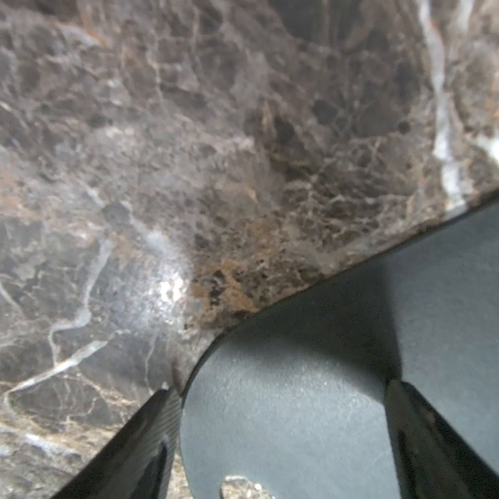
**Question:** How does the arm need to move the fingertips, in the gripper frame, to reach the marble at pixel (145, 163)?
**Answer:** You'd move 3.7 centimeters to the left, 7.2 centimeters up and 1.7 centimeters forward.

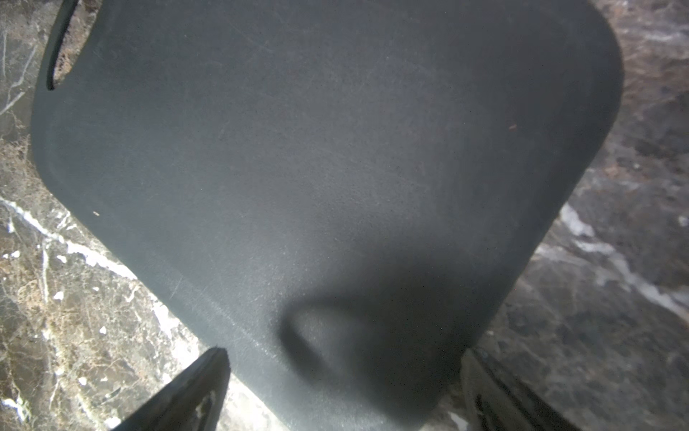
**Question:** How does the arm need to move the fingertips, in the gripper frame, to reach the marble at pixel (587, 331)?
**Answer:** You'd move 8.9 centimeters to the right, 1.5 centimeters up and 0.0 centimeters back.

